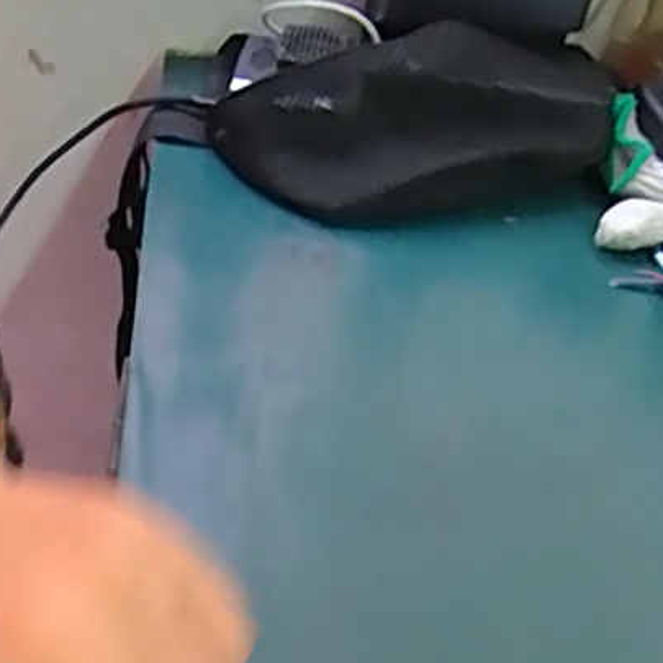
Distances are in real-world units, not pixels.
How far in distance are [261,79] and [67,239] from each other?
27.6 cm

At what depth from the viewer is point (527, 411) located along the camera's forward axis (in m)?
0.457

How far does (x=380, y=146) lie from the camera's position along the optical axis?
55.8 centimetres

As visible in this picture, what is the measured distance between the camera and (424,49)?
1.898 feet

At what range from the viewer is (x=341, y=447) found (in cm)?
42.2

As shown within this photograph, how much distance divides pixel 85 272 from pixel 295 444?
16.42 inches

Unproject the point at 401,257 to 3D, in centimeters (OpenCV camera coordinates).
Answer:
(4.0, -4.1, 53.5)

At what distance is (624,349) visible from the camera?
50.9cm

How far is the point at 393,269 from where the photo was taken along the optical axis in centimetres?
52.6

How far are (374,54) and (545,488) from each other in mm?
296

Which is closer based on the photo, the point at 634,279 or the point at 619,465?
the point at 619,465

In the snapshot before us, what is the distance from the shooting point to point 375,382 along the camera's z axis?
18.09 inches

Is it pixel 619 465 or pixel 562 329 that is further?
pixel 562 329

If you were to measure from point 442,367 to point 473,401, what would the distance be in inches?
1.06

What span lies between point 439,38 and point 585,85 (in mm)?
98

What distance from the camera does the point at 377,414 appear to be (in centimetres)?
43.9

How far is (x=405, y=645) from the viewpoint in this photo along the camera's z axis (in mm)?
356

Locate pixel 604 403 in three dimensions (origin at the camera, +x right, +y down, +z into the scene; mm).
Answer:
(137, 37, 474)

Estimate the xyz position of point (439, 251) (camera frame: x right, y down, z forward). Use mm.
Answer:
(62, -46, 546)

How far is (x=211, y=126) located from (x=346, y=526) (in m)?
0.294
